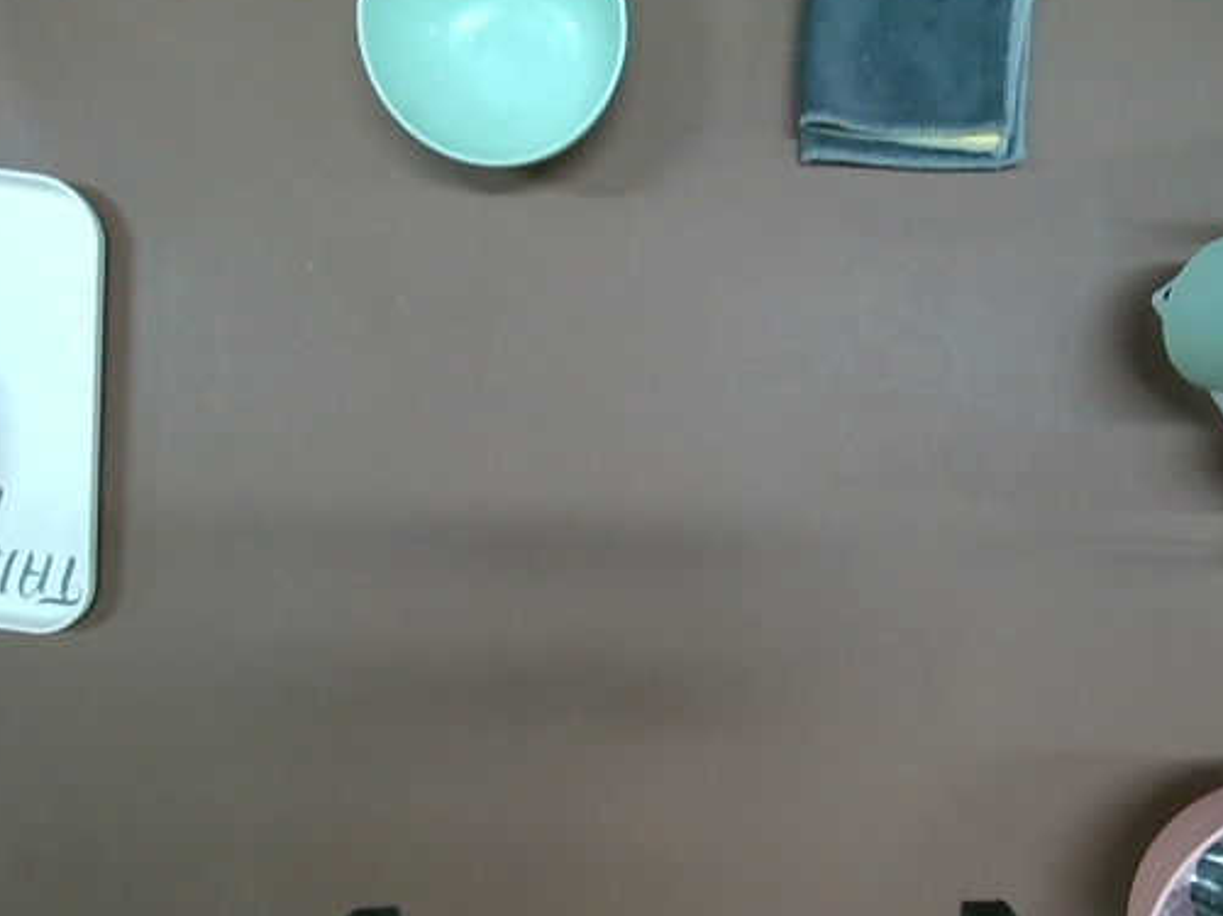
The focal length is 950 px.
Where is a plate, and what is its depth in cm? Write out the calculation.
Pixel: (28, 233)
Opposite edges: (32, 174), (32, 631)
Size in the image = 631 − 174 = 457 px
Real size ≈ 26.6 cm
Distance from the camera = focal length × real size ÷ size in the image = 950 × 26.6 ÷ 457 = 55.3 cm
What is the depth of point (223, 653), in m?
0.576
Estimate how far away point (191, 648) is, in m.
0.576
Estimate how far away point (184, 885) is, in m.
0.601
